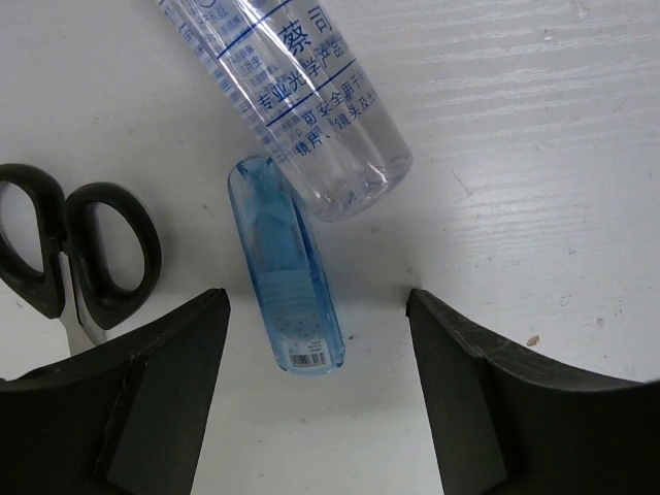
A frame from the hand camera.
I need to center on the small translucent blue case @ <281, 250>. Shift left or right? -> left
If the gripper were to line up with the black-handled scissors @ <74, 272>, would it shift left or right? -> left
